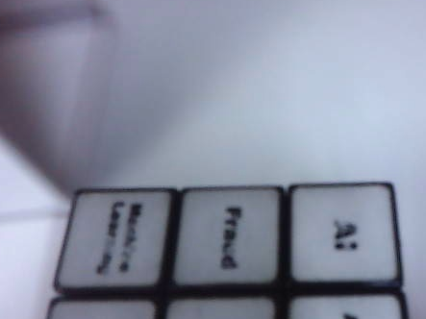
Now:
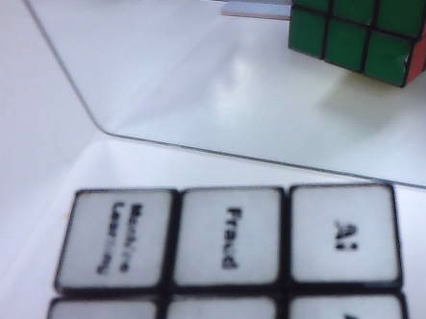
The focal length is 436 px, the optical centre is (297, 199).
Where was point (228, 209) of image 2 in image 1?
moved
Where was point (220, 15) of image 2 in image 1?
out of view
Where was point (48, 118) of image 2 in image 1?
out of view
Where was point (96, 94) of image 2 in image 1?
out of view
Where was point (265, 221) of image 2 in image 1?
moved
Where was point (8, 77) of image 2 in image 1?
out of view
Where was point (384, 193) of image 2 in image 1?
moved
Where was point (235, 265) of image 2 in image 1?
moved
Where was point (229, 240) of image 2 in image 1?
moved
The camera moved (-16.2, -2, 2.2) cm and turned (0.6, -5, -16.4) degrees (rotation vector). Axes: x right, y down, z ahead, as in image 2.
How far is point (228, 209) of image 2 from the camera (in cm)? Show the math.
In image 1: it moved, so can't triangulate
Estimated depth ≈ 8.0 cm
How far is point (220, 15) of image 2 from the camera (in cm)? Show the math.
In image 1: out of view, so can't triangulate
Estimated depth ≈ 22.2 cm
